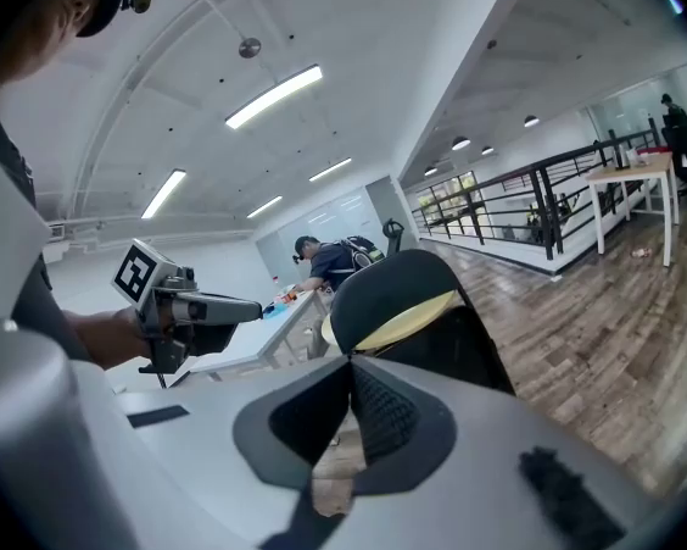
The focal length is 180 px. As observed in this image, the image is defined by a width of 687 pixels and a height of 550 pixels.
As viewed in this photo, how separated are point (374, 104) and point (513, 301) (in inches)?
178.68

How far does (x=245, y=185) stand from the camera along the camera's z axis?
14.924ft

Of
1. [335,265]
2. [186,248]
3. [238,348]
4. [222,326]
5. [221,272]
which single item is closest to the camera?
[222,326]

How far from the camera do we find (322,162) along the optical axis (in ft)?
16.737

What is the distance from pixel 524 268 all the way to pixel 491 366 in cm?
171.8

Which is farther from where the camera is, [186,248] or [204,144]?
[186,248]

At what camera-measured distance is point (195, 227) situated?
388.9 cm

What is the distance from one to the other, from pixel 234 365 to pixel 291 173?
222.11 inches

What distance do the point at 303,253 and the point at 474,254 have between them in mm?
2508

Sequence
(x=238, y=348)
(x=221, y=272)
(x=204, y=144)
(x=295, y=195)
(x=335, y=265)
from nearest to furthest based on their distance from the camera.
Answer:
1. (x=238, y=348)
2. (x=335, y=265)
3. (x=204, y=144)
4. (x=221, y=272)
5. (x=295, y=195)

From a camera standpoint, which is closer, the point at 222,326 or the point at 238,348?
the point at 222,326

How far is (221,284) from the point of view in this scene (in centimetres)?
446.8

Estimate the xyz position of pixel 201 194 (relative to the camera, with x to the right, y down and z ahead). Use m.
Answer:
(-3.548, -1.943, 3.701)

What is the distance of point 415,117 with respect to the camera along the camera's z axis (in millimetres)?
2283

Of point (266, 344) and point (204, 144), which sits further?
point (204, 144)

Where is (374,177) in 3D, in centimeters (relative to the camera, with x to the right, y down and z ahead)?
(85.4, -274.2, 469.5)

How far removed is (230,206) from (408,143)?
5.322m

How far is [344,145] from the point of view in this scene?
4.580 meters

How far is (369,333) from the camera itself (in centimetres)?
54.7

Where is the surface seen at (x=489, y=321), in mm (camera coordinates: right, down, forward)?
(1127, 375, 1169)

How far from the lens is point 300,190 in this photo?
5.163 metres

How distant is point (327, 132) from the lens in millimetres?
3760

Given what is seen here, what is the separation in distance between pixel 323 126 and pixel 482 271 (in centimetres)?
432.3
